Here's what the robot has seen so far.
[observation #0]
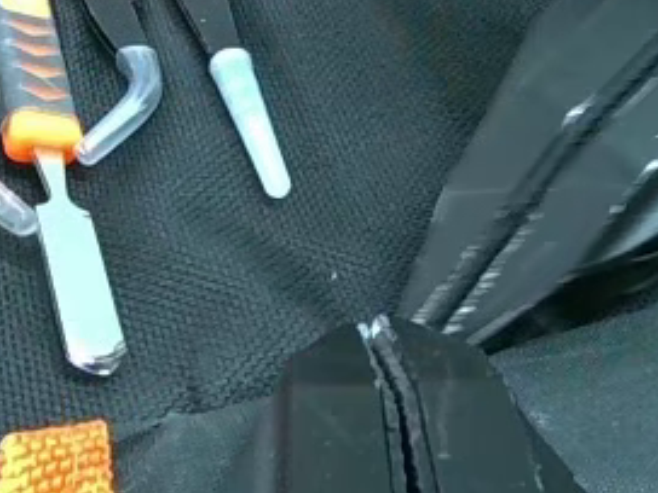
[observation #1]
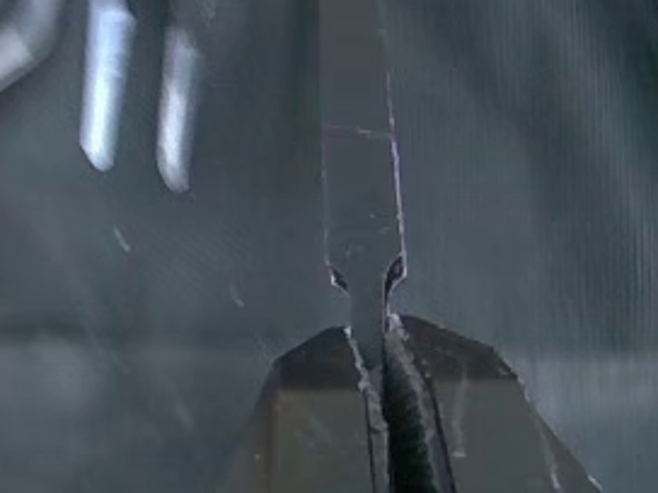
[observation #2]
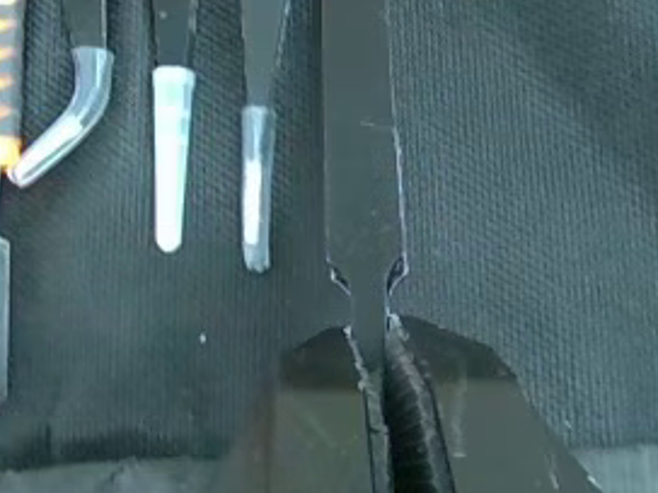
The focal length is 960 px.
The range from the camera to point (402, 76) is 5.3 inches.
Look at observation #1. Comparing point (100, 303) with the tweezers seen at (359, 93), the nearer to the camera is the tweezers seen at (359, 93).
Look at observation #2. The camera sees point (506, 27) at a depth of 5.4 inches.
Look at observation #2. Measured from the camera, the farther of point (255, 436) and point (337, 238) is point (337, 238).
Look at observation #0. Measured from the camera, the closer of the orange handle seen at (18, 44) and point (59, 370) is point (59, 370).
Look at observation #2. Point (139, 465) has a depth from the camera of 4.8 inches.
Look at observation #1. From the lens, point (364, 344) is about 3.8 inches away.
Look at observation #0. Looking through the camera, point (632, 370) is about 4.2 inches away.
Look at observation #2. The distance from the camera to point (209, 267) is 5.1 inches.
